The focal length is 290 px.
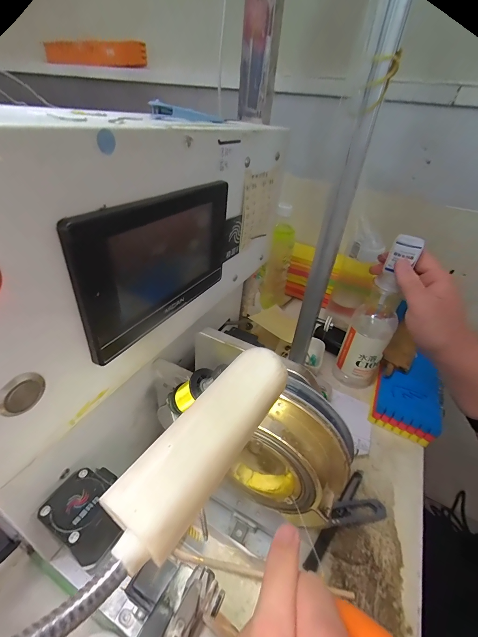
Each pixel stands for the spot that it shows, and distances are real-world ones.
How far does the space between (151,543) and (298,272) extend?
1.871 ft

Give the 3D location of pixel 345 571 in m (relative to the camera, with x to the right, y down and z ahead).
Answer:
(0.102, 0.244, 0.279)

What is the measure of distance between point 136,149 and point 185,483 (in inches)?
6.01

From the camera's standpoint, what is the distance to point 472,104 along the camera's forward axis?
0.382 metres

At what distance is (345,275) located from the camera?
0.563m

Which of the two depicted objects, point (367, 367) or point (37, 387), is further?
point (367, 367)

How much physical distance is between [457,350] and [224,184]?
1.031 ft

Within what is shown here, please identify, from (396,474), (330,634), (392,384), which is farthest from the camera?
(392,384)

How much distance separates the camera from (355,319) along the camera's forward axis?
0.557 meters

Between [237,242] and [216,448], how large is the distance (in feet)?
0.710

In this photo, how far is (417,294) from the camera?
1.110ft

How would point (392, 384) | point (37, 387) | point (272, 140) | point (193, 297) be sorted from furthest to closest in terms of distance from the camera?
point (392, 384) > point (272, 140) > point (193, 297) > point (37, 387)

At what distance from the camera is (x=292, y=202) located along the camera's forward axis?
624mm

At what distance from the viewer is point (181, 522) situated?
7.9 centimetres

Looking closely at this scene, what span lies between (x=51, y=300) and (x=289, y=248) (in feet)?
1.527

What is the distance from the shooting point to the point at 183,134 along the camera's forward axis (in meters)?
0.171

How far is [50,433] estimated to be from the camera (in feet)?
0.514

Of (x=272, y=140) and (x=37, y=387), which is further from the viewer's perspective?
(x=272, y=140)

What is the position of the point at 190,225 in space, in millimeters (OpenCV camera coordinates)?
(-34, -64, 200)

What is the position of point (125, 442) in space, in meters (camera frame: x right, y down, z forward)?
(-0.113, 0.124, 0.289)

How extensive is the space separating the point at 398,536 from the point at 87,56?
1.034m

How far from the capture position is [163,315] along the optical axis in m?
0.205

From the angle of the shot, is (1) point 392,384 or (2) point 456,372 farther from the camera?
(1) point 392,384
